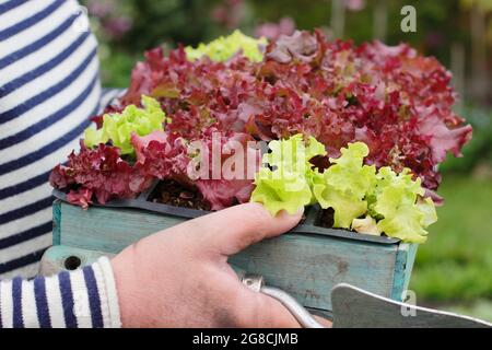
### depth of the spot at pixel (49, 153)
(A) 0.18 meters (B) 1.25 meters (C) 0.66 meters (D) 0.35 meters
B

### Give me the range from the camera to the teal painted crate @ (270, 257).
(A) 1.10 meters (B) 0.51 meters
A

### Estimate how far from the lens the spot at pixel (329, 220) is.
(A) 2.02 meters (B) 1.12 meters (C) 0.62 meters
B

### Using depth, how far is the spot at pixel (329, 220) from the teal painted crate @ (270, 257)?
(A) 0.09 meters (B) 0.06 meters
B

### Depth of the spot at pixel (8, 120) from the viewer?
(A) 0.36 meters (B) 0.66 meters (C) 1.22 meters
C

